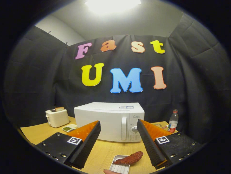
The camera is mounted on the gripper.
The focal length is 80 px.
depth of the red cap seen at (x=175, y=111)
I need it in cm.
33.0 cm.
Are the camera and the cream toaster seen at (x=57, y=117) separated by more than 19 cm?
Yep.
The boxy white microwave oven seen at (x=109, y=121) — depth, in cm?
33.9 cm.
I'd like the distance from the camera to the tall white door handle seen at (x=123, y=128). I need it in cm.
31.0 cm.
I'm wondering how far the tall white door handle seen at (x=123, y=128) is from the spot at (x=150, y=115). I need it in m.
0.492 m.
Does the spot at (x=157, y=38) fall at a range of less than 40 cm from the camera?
Nope.
